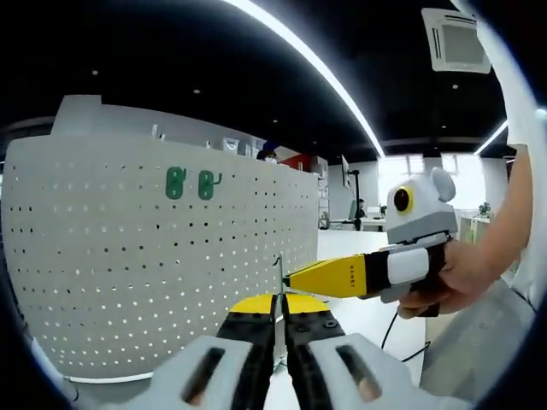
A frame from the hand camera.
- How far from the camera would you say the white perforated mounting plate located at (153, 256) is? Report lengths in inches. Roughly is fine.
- 8 in or so.
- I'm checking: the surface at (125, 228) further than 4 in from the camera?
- Yes
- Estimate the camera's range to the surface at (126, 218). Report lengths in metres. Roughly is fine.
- Its depth is about 0.17 m.
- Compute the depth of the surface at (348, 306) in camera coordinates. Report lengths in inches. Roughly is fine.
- The depth is 17 in.
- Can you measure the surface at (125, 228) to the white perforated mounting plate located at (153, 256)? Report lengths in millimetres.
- Roughly 54 mm in a straight line.
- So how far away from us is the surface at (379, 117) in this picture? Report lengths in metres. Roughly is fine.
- 3.03 m.
